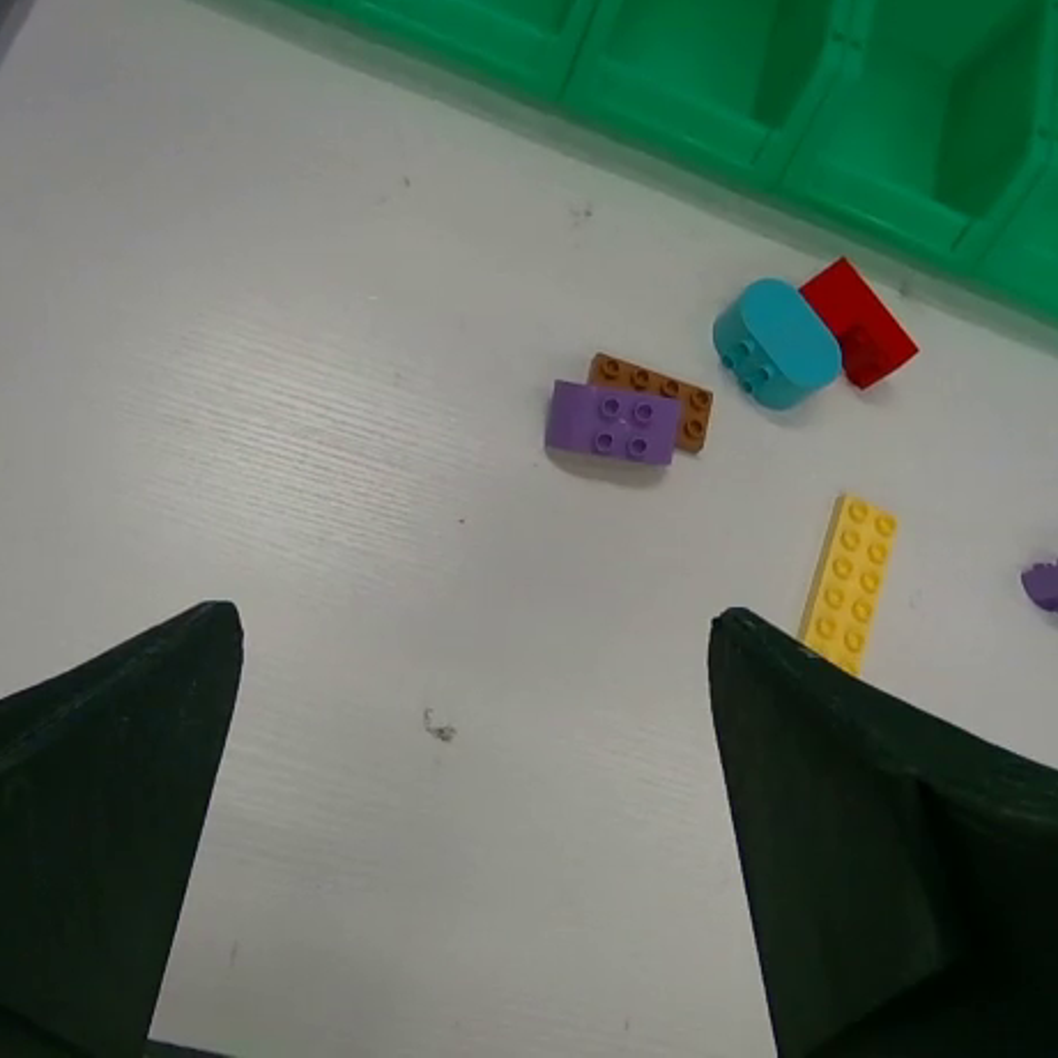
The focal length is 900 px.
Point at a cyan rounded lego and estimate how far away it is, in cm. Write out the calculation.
Pixel: (778, 350)
Opposite edges: (738, 298), (811, 393)
Apparent size = √((811 − 738)² + (393 − 298)²) = 120 px
Real size ≈ 5.8 cm
Depth = focal length × real size ÷ apparent size = 900 × 5.8 ÷ 120 = 43.5 cm
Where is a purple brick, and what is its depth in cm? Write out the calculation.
Pixel: (615, 424)
Opposite edges: (551, 413), (678, 434)
Apparent size = √((678 − 551)² + (434 − 413)²) = 129 px
Real size ≈ 6.1 cm
Depth = focal length × real size ÷ apparent size = 900 × 6.1 ÷ 129 = 42.6 cm
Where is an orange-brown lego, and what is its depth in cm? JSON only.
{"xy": [610, 373], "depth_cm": 43.2}
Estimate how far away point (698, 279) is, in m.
0.473
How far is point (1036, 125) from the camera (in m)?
0.450
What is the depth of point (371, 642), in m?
0.389
